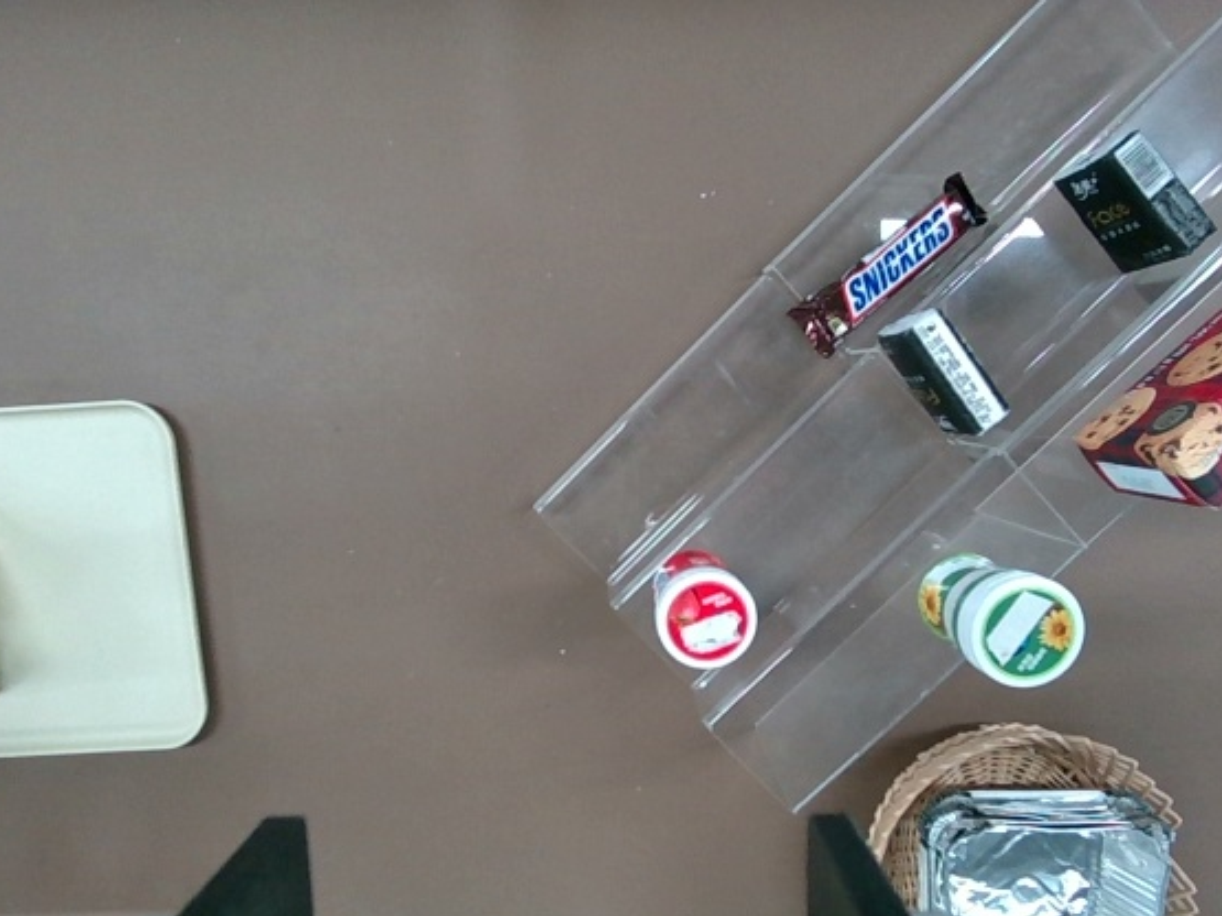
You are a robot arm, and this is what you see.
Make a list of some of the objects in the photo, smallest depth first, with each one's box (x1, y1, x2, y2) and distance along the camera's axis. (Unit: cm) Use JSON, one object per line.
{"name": "chocolate candy bar", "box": [879, 310, 1008, 436], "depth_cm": 42.8}
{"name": "white cup red label", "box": [654, 550, 757, 669], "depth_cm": 43.0}
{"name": "chocolate candy bar", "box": [788, 174, 986, 357], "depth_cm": 51.4}

